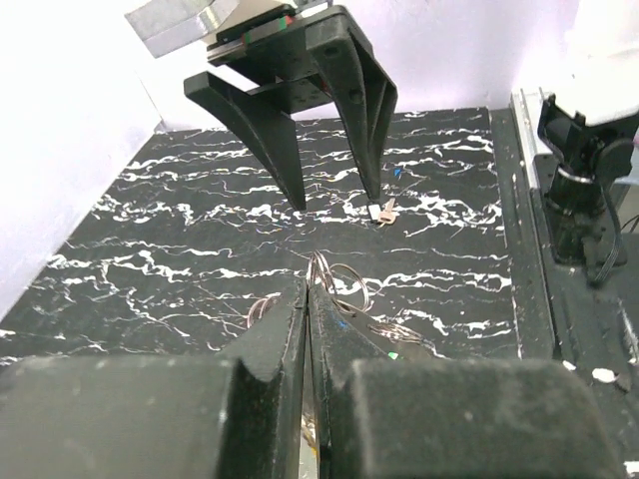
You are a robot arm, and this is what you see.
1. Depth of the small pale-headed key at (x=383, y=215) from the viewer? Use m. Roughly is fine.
0.55 metres
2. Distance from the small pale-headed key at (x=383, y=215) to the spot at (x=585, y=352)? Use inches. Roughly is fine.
11 inches
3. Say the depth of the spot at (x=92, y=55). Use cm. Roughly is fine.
73 centimetres
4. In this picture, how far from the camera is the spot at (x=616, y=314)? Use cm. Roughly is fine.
39 centimetres
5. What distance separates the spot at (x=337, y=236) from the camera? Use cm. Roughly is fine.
55 centimetres
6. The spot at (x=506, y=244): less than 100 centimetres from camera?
yes
